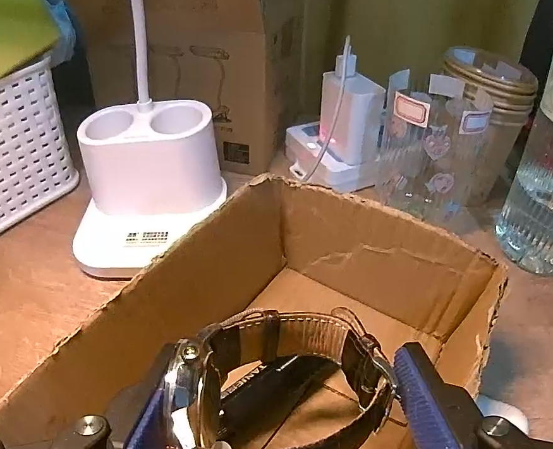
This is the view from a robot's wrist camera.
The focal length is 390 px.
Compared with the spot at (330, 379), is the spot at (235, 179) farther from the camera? Yes
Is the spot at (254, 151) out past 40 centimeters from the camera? No
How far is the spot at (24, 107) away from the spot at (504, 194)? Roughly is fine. 37 centimeters
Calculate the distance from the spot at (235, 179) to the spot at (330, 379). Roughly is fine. 18 centimeters
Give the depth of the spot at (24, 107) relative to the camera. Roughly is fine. 22 centimeters
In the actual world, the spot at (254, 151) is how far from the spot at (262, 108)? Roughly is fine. 4 centimeters
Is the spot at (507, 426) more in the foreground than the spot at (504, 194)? Yes
